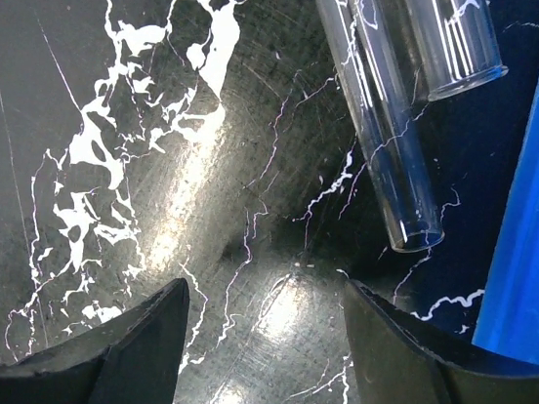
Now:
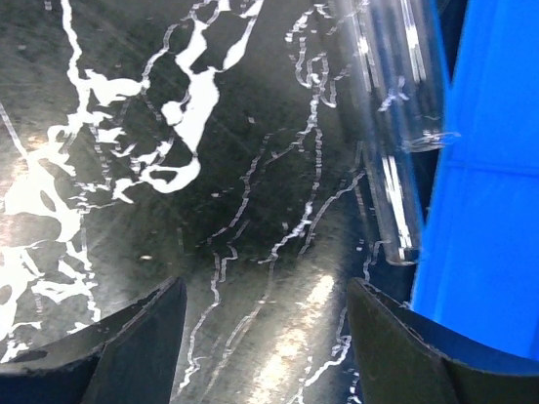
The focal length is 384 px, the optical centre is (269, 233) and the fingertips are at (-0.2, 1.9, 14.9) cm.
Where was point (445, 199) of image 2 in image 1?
out of view
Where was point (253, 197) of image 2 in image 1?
[282, 146]
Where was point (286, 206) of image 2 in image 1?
[322, 156]
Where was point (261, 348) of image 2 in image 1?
[299, 312]
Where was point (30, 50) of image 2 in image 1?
[74, 9]
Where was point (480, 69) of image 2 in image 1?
out of view
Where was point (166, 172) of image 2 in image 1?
[193, 120]
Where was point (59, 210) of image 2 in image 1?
[108, 159]
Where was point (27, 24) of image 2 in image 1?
out of view
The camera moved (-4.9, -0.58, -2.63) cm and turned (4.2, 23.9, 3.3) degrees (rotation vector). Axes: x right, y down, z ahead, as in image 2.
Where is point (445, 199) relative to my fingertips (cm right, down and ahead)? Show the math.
Match in image 1: out of view, so can't triangulate
Estimated depth: about 16.3 cm
Right of the camera = (x - centre x) * depth / focal length = (445 - 269) * 16.3 / 384 = 7.5 cm
Down from the camera = (y - centre y) * depth / focal length = (199 - 233) * 16.3 / 384 = -1.4 cm
From the fingertips = (right, down, depth) - fingertips = (7.5, -1.4, 16.3) - (-0.2, 1.9, 14.9) = (7.7, -3.3, 1.4) cm
Between the fingers? no
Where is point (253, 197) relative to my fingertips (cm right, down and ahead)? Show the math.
Match in image 1: (282, 146)
Lens distortion: small
Corrected for the turn = (282, 146) rotated by (-4.2, -23.9, -3.3) degrees = (110, 174)
Shift in x = 110 - 253 = -143 px
Pixels from centre = 110 - 269 = -159 px
Depth = (focal length * move right - pixels from centre * move ahead) / shift = (384 * (-4.9) - (-159) * (-2.63)) / (-143) = (-1881.6 - 418.17) / (-143) = -2299.77 / (-143) = 16.1 cm
Right of the camera = (x - centre x) * depth / focal length = (253 - 269) * 16.1 / 384 = -0.7 cm
Down from the camera = (y - centre y) * depth / focal length = (197 - 233) * 16.1 / 384 = -1.5 cm
From the fingertips = (right, down, depth) - fingertips = (-0.7, -1.5, 16.1) - (-0.2, 1.9, 14.9) = (-0.5, -3.4, 1.2) cm
Between the fingers? no
